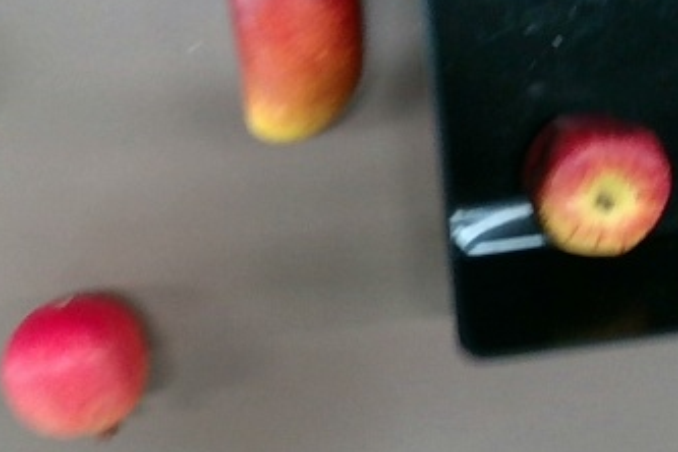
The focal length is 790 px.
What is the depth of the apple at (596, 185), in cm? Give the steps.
Real span ≈ 6.8 cm
Opposite edges: (526, 185), (670, 185)
Span in the image = 670 − 526 = 144 px
Depth = focal length × real span ÷ span in the image = 790 × 6.8 ÷ 144 = 37.3 cm
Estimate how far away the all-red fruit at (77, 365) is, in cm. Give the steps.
Real span ≈ 7.8 cm
Opposite edges: (1, 365), (147, 365)
Span in the image = 147 − 1 = 146 px
Depth = focal length × real span ÷ span in the image = 790 × 7.8 ÷ 146 = 42.2 cm
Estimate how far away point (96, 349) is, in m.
0.424
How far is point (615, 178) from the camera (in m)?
0.374
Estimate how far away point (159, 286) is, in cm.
46.9
